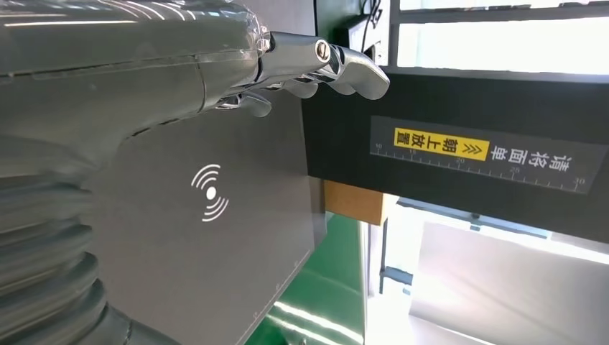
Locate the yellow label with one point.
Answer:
(439, 143)

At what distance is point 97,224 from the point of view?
0.584 feet
